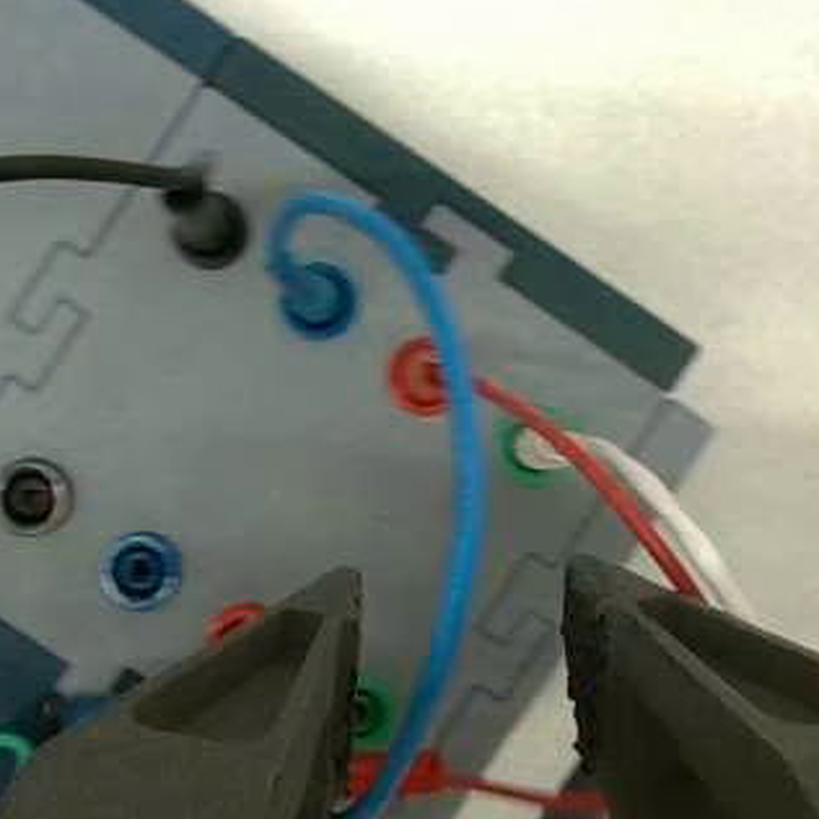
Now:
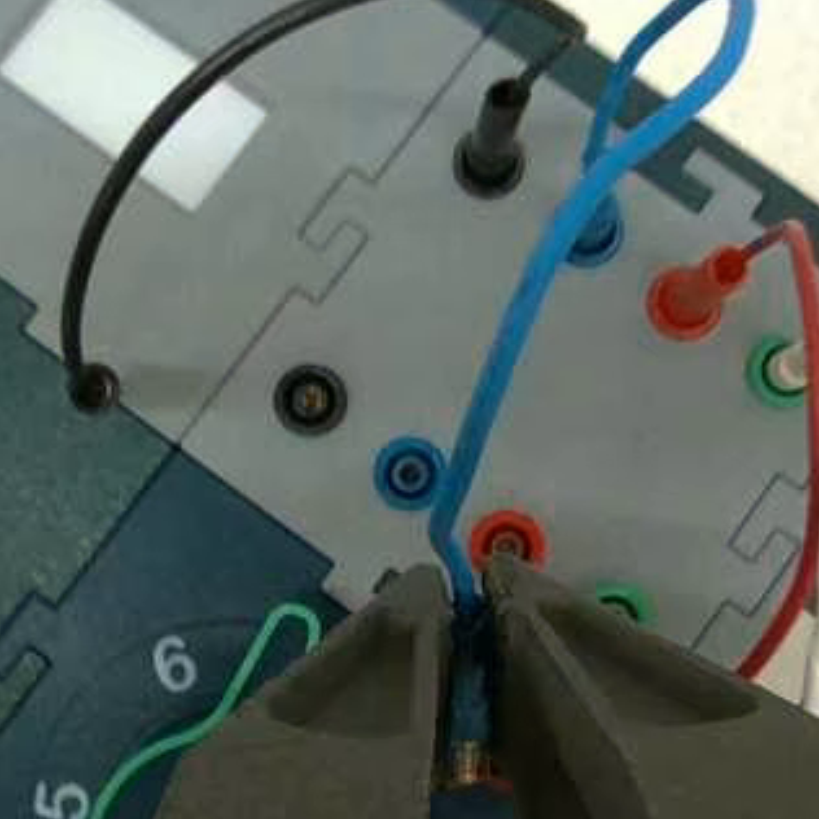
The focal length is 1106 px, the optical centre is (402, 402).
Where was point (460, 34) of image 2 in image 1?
[175, 80]
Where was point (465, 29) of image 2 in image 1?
[181, 74]
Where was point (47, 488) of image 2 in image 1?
out of view
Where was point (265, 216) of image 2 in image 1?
out of view
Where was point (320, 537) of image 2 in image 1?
[52, 640]
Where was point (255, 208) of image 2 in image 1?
out of view
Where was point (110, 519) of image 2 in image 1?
out of view
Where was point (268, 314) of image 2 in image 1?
out of view
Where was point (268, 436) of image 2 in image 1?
out of view
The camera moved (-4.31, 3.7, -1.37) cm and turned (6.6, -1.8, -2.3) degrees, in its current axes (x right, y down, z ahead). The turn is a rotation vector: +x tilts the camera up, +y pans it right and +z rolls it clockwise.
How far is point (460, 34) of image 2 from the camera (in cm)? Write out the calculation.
Same point in image 1: (175, 80)
Lens distortion: small
Corrected for the turn = (175, 80) rotated by (-6.6, 1.8, 2.3) degrees = (227, 208)
Parallax in x = 227 - 460 = -233 px
Pixels from centre = 227 - 402 = -175 px
Depth = (focal length * move right - pixels from centre * move ahead) / parallax = (1106 * (-4.31) - (-175) * (-1.37)) / (-233) = (-4766.86 - 239.75) / (-233) = -5006.61 / (-233) = 21.5 cm
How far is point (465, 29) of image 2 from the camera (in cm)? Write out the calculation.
Same point in image 1: (181, 74)
Lens distortion: small
Corrected for the turn = (181, 74) rotated by (-6.6, 1.8, 2.3) degrees = (233, 202)
Parallax in x = 233 - 465 = -232 px
Pixels from centre = 233 - 402 = -169 px
Depth = (focal length * move right - pixels from centre * move ahead) / parallax = (1106 * (-4.31) - (-169) * (-1.37)) / (-232) = (-4766.86 - 231.53) / (-232) = -4998.39 / (-232) = 21.5 cm
